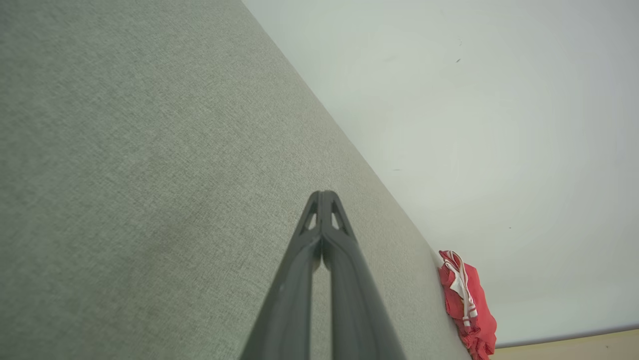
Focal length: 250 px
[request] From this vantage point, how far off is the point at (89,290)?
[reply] Around 4.3 inches.
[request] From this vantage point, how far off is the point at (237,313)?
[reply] Around 6.0 inches.
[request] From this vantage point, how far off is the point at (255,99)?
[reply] Around 9.7 inches.
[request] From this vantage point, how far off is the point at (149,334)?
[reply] Around 4.7 inches.
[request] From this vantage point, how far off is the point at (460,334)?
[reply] Around 17.7 inches.
